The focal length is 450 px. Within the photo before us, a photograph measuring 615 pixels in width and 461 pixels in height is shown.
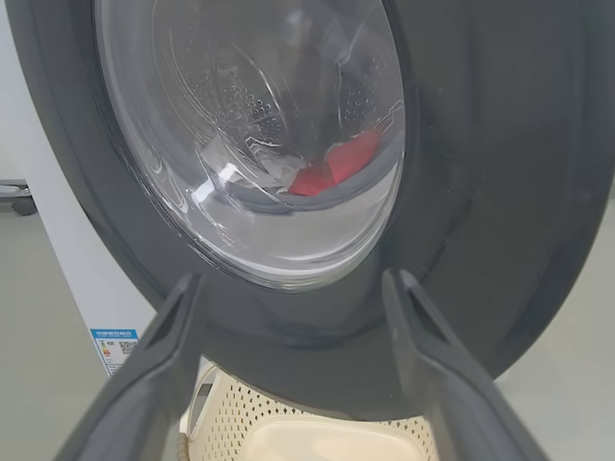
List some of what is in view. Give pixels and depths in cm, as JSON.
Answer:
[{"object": "washing machine door", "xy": [508, 115], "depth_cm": 18.2}]

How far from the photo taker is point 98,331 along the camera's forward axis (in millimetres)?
601

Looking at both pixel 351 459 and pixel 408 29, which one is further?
pixel 351 459

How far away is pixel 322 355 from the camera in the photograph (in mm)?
332

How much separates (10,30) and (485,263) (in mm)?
463

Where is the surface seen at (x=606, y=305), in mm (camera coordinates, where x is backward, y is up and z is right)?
(-817, -137, 542)

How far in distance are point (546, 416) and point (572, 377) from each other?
97mm

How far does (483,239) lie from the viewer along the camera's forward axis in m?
0.210

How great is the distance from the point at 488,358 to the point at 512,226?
7.3 centimetres

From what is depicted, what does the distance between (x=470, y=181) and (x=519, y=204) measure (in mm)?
23

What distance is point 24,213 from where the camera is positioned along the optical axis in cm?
120.6

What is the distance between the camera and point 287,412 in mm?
613

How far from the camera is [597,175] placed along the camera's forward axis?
169 millimetres

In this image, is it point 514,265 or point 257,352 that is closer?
point 514,265

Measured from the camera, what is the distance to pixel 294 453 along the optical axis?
1.905ft

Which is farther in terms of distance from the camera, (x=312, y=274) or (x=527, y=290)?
(x=312, y=274)

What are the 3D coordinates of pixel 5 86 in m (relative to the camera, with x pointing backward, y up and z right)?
(-0.435, 0.146, -0.305)

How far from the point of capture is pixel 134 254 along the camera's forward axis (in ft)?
1.456
